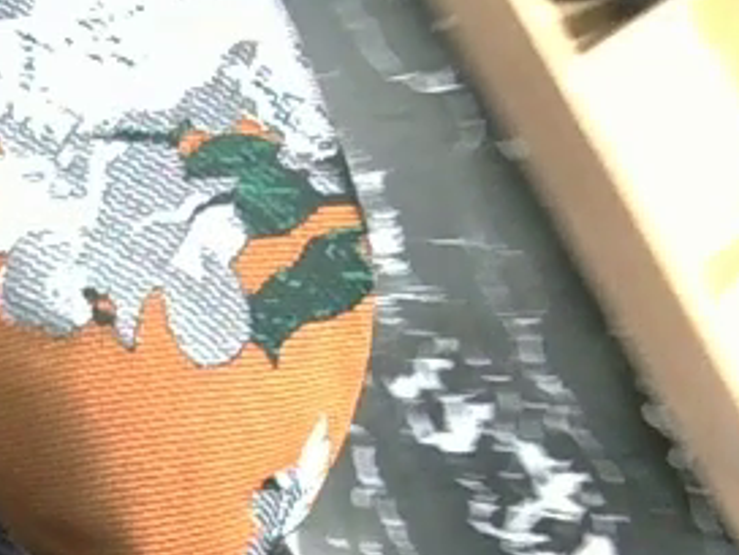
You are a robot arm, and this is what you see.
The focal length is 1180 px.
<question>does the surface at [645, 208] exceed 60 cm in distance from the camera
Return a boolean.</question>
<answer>false</answer>
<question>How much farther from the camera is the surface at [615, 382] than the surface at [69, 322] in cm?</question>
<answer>Something like 42.8 cm.</answer>
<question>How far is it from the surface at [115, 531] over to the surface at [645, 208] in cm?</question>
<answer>My estimate is 39.9 cm.</answer>
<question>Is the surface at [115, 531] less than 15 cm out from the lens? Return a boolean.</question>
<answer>true</answer>
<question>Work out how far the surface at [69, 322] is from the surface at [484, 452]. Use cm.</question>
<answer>I get 41.0 cm.</answer>
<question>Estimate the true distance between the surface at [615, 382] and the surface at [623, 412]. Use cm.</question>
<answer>Roughly 1.3 cm in a straight line.</answer>
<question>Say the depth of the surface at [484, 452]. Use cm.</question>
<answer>47.9 cm or so.</answer>
